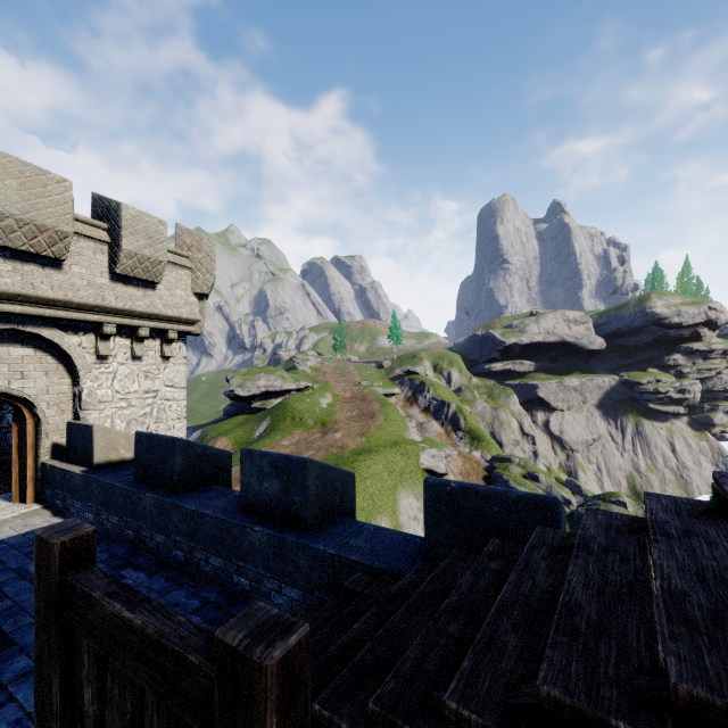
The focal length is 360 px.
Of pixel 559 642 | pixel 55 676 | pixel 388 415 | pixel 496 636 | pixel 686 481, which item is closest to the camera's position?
pixel 55 676

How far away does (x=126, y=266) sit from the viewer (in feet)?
31.7

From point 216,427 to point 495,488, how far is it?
57.4 meters

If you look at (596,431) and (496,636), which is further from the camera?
(596,431)

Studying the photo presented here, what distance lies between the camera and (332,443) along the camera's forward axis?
130ft

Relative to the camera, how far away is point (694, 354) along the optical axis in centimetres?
6656

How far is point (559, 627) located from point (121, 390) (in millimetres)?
11773

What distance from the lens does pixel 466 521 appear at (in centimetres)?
382

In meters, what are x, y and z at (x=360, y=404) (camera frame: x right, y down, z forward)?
(-0.57, 5.82, 52.44)

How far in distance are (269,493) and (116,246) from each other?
8200mm

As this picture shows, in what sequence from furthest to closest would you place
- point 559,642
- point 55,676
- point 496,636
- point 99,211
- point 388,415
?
1. point 388,415
2. point 99,211
3. point 496,636
4. point 559,642
5. point 55,676

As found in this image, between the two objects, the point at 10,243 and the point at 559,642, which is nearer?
the point at 559,642

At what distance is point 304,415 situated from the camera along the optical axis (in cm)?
4778

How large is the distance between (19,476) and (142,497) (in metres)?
4.95

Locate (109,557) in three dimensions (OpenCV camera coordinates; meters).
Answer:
(-4.40, 3.36, 6.30)

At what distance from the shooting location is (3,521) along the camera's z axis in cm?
776

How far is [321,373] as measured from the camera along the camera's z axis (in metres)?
70.4

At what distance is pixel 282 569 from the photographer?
4.77m

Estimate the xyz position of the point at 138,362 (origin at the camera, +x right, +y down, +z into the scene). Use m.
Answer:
(-6.73, -0.05, 10.85)

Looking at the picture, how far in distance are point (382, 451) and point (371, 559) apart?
106 feet

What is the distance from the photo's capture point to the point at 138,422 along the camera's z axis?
1084 cm

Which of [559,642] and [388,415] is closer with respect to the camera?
[559,642]

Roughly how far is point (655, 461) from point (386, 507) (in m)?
57.3
